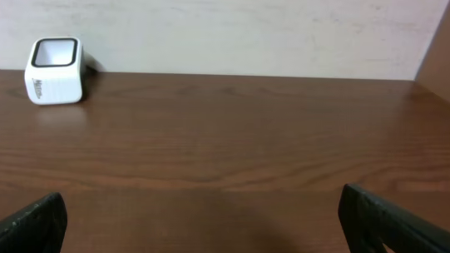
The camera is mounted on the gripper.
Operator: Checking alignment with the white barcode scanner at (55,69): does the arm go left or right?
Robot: left
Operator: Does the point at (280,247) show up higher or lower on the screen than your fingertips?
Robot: lower
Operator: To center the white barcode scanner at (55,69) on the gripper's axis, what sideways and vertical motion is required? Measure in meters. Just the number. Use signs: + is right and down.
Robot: -0.243, 0.047
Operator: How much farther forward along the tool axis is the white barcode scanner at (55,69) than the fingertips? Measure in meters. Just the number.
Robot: 0.368
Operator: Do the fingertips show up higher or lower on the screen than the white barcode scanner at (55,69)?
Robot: lower
